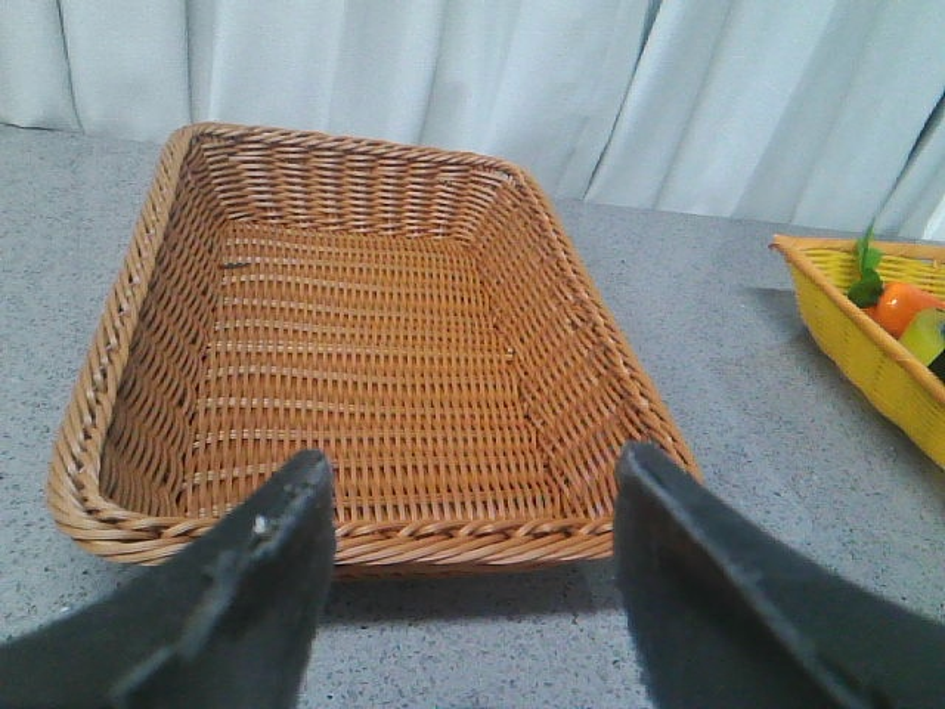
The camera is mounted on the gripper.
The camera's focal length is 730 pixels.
[request] I want to know the distance between the gripper fingertips and the brown wicker basket at (x=386, y=306). [inches]
[reply] The gap between the jaw tips and the brown wicker basket at (x=386, y=306) is about 13.4 in.
